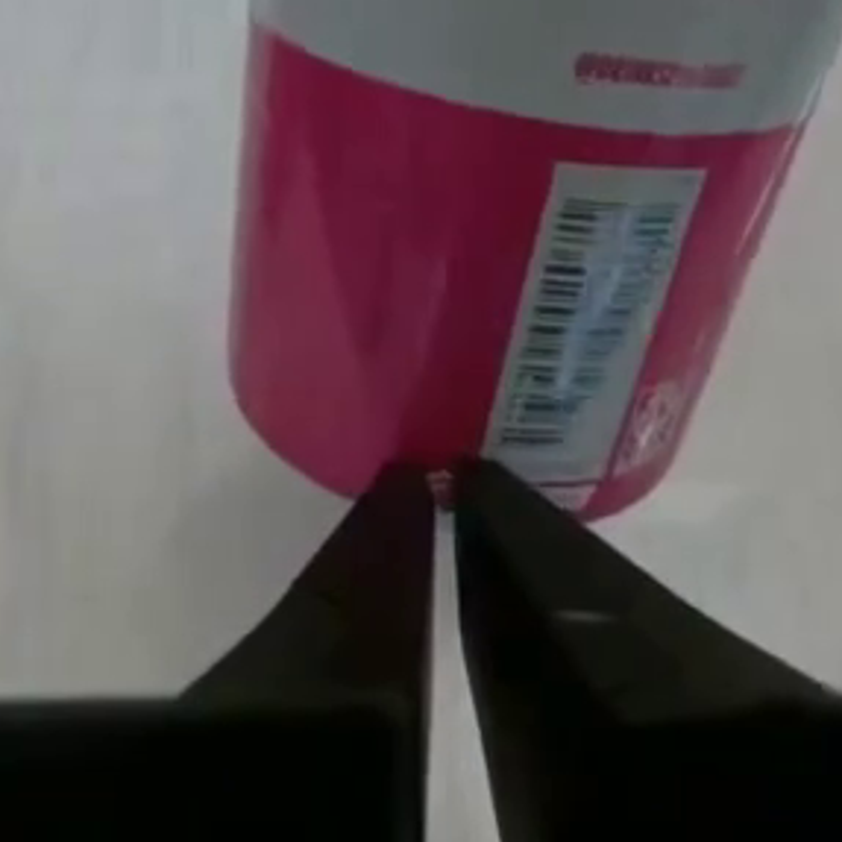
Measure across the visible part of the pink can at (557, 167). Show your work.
Real size: about 5.9 cm
Opposite edges: (242, 149), (781, 180)
Size in pixels = sqrt((781 - 242)^2 + (180 - 149)^2) = 540 px
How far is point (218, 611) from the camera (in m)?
0.162
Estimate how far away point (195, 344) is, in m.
0.185
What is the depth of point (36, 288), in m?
0.187
